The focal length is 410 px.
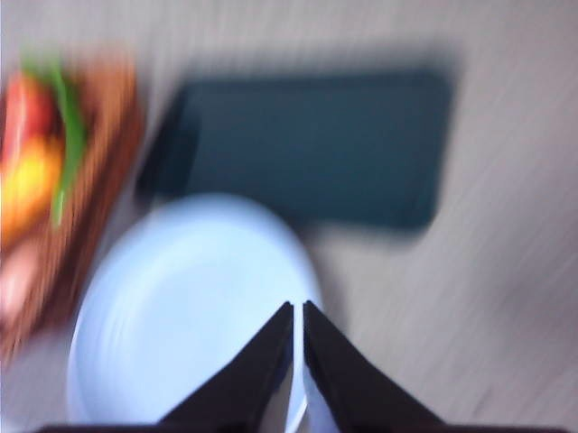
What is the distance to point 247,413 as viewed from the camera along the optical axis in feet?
0.222

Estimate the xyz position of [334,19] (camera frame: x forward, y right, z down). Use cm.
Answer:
(38.1, 3.5, -18.2)

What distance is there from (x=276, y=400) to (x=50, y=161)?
1.266ft

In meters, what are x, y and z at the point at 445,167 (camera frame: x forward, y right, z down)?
(0.286, 0.104, -0.034)

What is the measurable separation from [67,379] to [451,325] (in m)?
0.299

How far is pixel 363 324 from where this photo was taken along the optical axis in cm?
26.4

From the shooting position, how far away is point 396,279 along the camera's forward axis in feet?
0.879

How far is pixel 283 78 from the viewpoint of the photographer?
36.6 centimetres

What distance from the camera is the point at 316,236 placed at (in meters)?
0.299

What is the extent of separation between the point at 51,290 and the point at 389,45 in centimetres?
33.5

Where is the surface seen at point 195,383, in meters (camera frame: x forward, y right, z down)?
(0.288, -0.071, 0.118)

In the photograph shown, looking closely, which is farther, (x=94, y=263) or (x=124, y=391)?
(x=94, y=263)

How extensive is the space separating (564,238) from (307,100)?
212 mm

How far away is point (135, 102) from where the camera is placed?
38.2 centimetres

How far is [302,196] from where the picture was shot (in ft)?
1.024

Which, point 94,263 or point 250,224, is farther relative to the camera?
point 94,263

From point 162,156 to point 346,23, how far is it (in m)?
0.210

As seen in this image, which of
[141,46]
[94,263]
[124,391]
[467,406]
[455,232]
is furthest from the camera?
[141,46]

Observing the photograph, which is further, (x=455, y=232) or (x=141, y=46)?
(x=141, y=46)

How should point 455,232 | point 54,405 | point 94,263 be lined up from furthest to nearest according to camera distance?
1. point 94,263
2. point 54,405
3. point 455,232

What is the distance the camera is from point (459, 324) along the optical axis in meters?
0.244

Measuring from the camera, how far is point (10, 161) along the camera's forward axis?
0.388 metres

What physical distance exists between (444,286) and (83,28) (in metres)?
0.557
